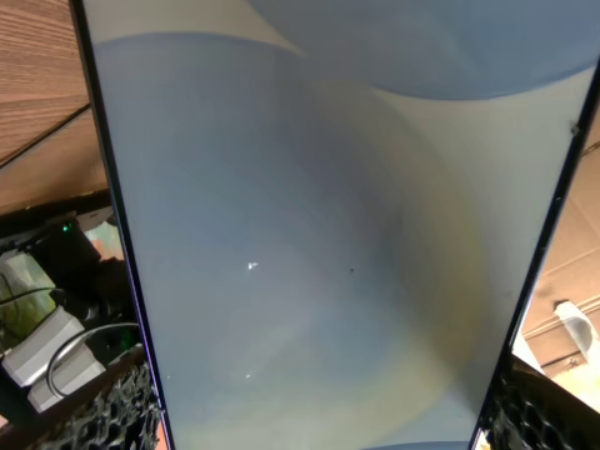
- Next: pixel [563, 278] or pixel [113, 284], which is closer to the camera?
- pixel [113, 284]
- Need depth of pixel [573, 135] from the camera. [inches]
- ~2.4 in
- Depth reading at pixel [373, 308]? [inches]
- ~3.1 in
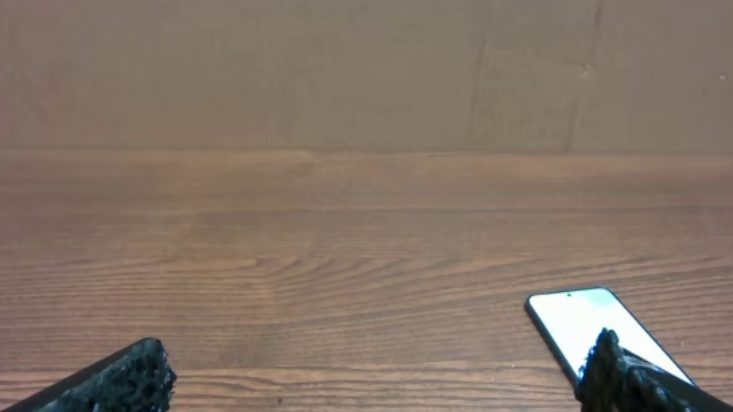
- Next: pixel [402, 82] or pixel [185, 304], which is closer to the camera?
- pixel [185, 304]
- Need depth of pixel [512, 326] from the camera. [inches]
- ~13.1 in
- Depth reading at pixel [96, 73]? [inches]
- ~22.8 in
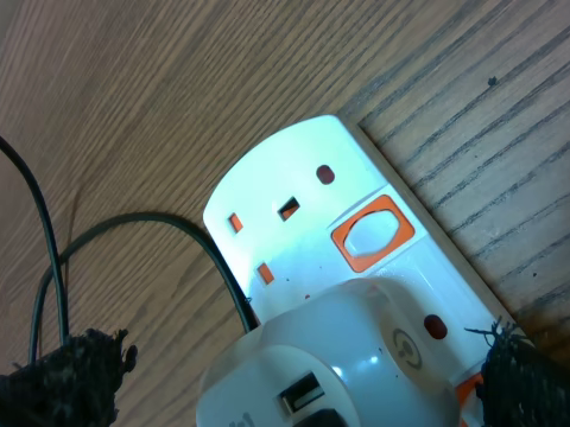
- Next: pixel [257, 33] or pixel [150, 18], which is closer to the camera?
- pixel [257, 33]
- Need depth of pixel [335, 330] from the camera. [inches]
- ~3.3 in
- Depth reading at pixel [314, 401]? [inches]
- ~3.3 in
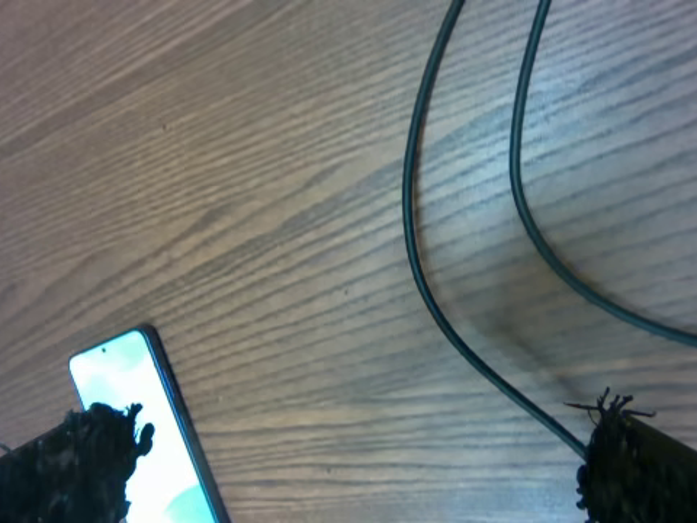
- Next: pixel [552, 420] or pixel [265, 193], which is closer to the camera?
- pixel [552, 420]
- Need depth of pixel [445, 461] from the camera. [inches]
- ~9.2 in
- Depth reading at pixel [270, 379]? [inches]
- ~10.5 in
